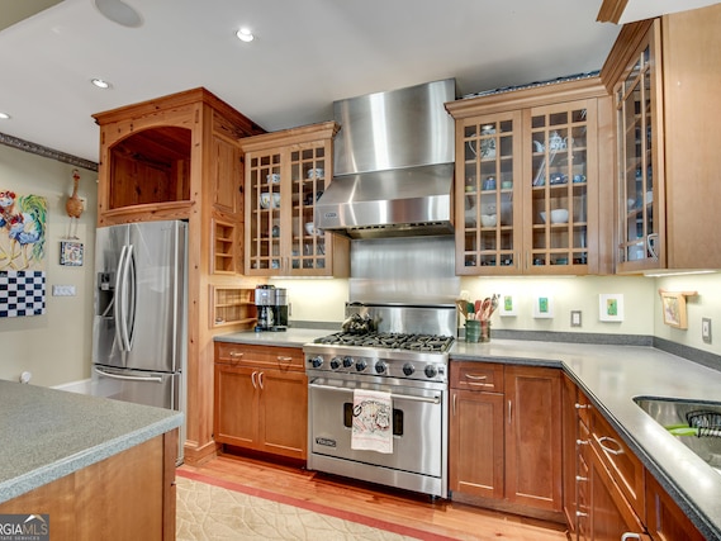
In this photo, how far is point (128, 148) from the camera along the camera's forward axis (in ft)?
10.8

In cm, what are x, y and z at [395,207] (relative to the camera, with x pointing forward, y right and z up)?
(228, 23, 41)

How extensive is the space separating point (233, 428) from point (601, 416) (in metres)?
2.40

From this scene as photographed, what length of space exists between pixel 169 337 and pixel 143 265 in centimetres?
59

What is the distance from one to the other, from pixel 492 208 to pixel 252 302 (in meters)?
2.16

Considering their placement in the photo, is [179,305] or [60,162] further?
[60,162]

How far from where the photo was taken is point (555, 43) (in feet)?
6.61

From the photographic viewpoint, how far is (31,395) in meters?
1.30

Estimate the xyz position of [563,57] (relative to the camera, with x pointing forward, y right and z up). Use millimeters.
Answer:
(2144, 1248, 1308)

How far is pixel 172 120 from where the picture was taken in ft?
9.10

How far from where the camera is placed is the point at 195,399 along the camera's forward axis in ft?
8.70

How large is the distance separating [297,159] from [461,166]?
52.5 inches

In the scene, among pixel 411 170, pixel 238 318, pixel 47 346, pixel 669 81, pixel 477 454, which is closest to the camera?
pixel 669 81

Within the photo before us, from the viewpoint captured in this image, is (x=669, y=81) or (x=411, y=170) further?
(x=411, y=170)

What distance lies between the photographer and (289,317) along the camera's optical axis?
10.6 feet

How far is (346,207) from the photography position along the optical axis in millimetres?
2412

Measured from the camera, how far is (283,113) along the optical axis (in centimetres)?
296

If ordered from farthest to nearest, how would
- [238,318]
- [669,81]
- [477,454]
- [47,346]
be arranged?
[47,346], [238,318], [477,454], [669,81]

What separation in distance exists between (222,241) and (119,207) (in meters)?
1.08

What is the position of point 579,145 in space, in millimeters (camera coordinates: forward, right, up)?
(2136, 1347, 769)

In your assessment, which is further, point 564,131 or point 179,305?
point 179,305

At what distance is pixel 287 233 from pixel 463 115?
5.19ft

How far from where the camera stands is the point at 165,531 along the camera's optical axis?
113 cm
